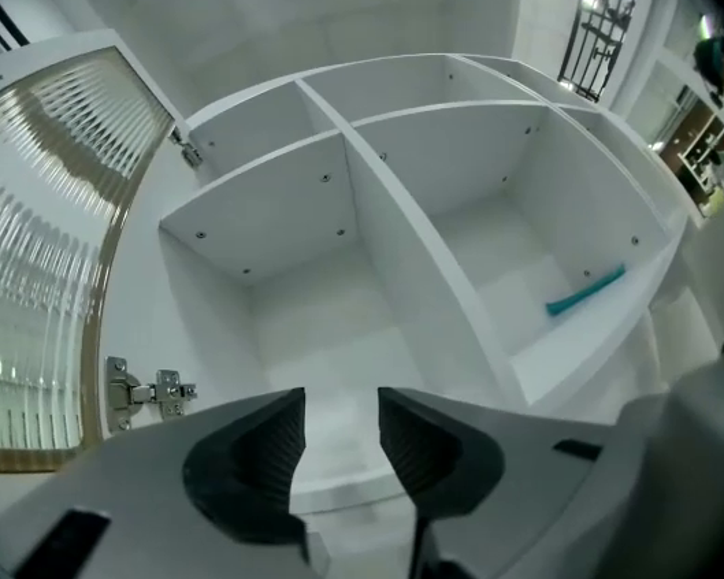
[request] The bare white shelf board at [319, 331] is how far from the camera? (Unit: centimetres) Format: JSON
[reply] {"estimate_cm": 37.3}
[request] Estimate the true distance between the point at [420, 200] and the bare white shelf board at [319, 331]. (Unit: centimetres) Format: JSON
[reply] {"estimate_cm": 31.8}
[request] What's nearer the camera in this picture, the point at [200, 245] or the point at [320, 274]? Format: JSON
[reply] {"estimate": "point at [200, 245]"}
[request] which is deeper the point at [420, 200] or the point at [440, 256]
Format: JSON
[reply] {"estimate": "point at [420, 200]"}
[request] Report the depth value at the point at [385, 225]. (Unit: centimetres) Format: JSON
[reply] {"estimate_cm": 22.2}
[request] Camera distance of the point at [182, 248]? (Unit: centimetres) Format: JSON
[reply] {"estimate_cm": 23.9}
